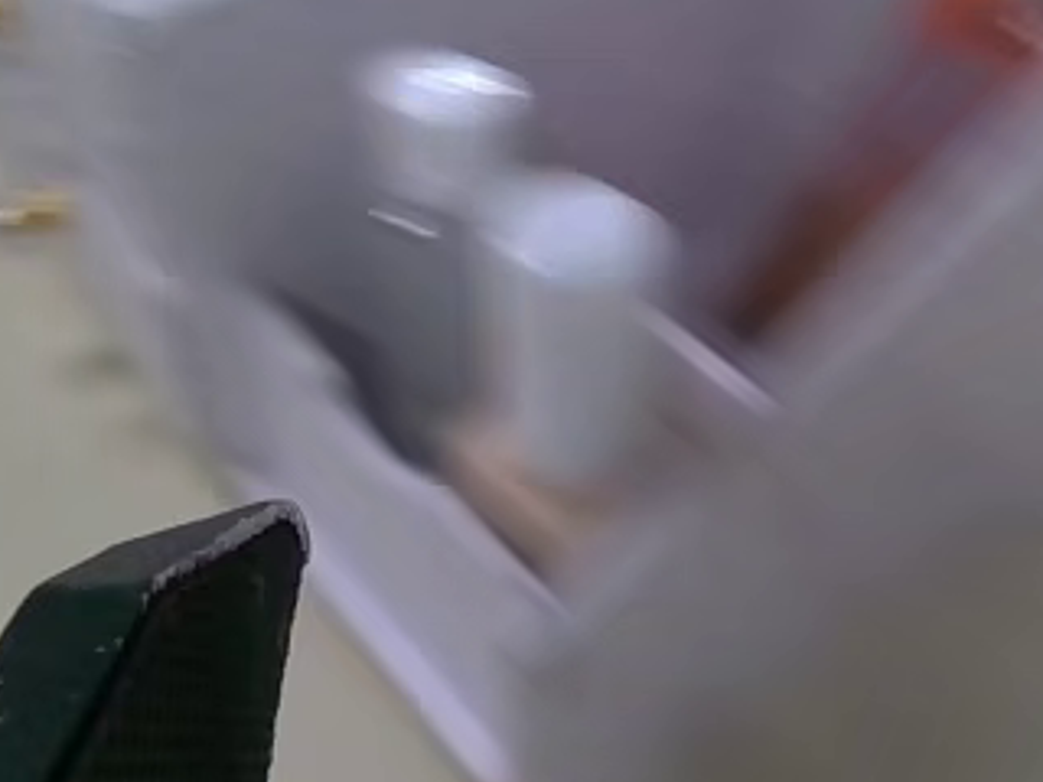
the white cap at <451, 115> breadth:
2.8 centimetres
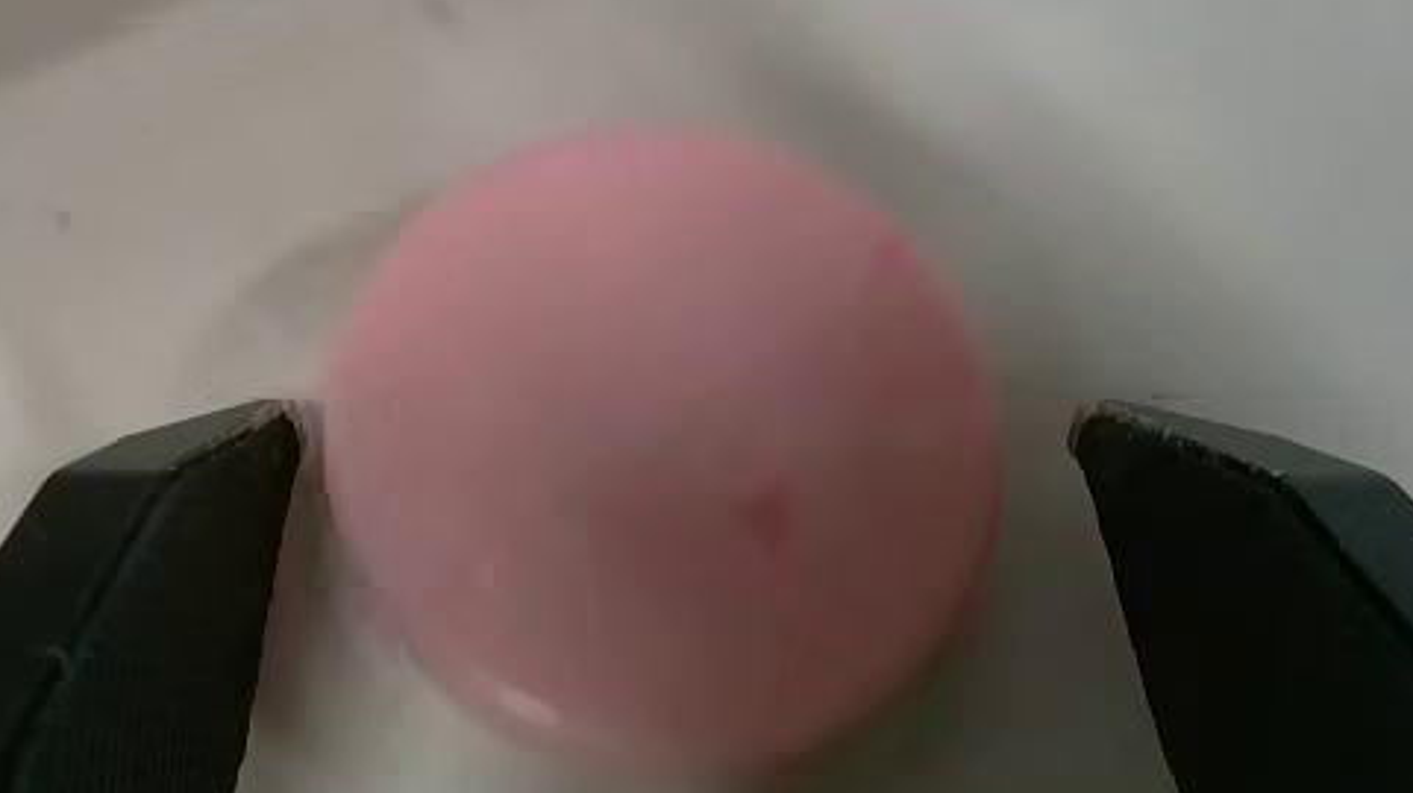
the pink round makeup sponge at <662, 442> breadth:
5.4 centimetres
